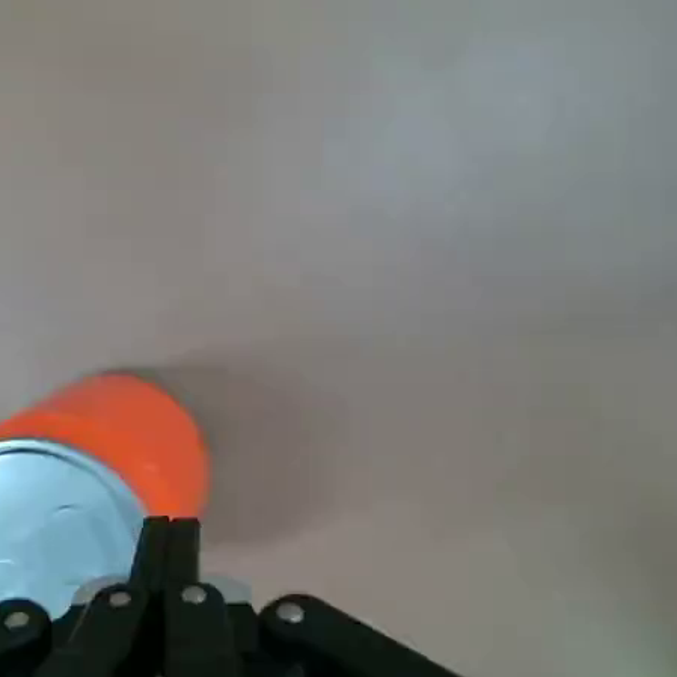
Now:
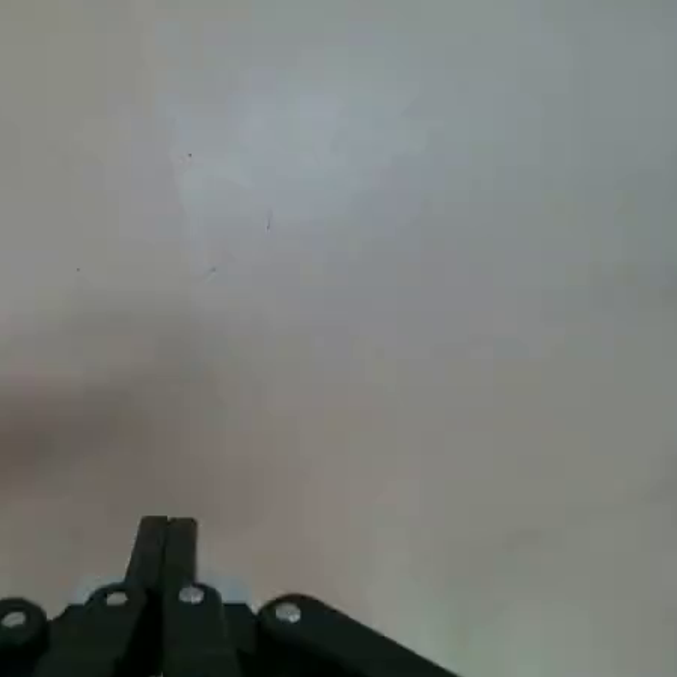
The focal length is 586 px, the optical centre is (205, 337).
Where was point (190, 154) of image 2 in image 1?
[465, 37]
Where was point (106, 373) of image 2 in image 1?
[407, 301]
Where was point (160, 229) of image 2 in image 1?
[444, 127]
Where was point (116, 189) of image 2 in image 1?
[388, 94]
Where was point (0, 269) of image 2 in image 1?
[274, 208]
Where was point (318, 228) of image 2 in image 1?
[633, 83]
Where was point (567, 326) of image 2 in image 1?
out of view
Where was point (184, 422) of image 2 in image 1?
[507, 343]
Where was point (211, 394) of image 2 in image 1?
[535, 303]
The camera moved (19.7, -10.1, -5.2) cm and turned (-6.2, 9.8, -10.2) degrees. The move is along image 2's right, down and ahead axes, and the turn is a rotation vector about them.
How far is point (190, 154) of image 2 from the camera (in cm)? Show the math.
In image 1: (465, 37)
Lens distortion: small
Without the rotation = (465, 37) rotated by (6.2, -9.8, 10.2) degrees = (417, 19)
Shift in x = 417 − 190 = 227 px
Pixels from centre = 417 − 205 = 212 px
Depth = (focal length × move right − pixels from centre × move ahead) / shift = (586 × 19.7 − 212 × (-5.2)) / 227 = (11544.2 − (-1102.4)) / 227 = 12646.6 / 227 = 55.7 cm
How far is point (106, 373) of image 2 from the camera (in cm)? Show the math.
In image 1: (407, 301)
Lens distortion: small
Without the rotation = (407, 301) rotated by (6.2, -9.8, 10.2) degrees = (310, 266)
Shift in x = 310 − 106 = 204 px
Pixels from centre = 310 − 205 = 105 px
Depth = (focal length × move right − pixels from centre × move ahead) / shift = (586 × 19.7 − 105 × (-5.2)) / 204 = (11544.2 − (-546)) / 204 = 12090.2 / 204 = 59.3 cm
